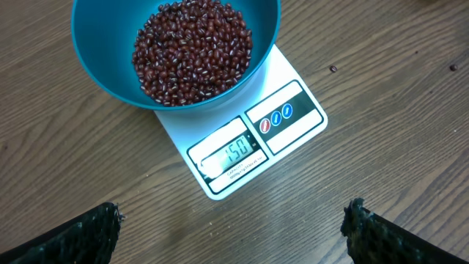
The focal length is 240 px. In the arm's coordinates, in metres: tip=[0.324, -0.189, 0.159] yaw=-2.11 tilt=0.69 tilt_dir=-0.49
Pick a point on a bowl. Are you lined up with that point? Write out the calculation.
Bowl: at (108, 20)
Going straight down, the gripper lands at: (240, 199)
Offset right in the image ≈ -0.121 m
Offset up in the image ≈ 0.159 m
Image right, in the arm's axes = (cos(yaw), sin(yaw)) = (cos(-2.11), sin(-2.11)) = (-0.513, -0.858)
Image up, in the arm's axes = (-sin(yaw), cos(yaw)) = (0.858, -0.513)
Move = offset right * image right + offset up * image up = -0.121 * (-0.513, -0.858) + 0.159 * (0.858, -0.513) = (0.198, 0.022) m
Target = tip + move = (0.324, -0.189) + (0.198, 0.022) = (0.522, -0.167) m
Length of the move = sqrt(0.198^2 + 0.022^2) = 0.199 m
Lined up (within 0.02 m)? 0.199 >= 0.02, so no
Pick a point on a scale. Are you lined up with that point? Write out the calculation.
Scale: at (233, 138)
Going straight down, the gripper lands at: (240, 199)
Offset right in the image ≈ -0.007 m
Offset up in the image ≈ 0.063 m
Image right, in the arm's axes = (cos(yaw), sin(yaw)) = (cos(-2.11), sin(-2.11)) = (-0.513, -0.858)
Image up, in the arm's axes = (-sin(yaw), cos(yaw)) = (0.858, -0.513)
Move = offset right * image right + offset up * image up = -0.007 * (-0.513, -0.858) + 0.063 * (0.858, -0.513) = (0.058, -0.026) m
Target = tip + move = (0.324, -0.189) + (0.058, -0.026) = (0.382, -0.215) m
Length of the move = sqrt(0.058^2 + (-0.026)^2) = 0.064 m
Lined up (within 0.02 m)? 0.064 >= 0.02, so no
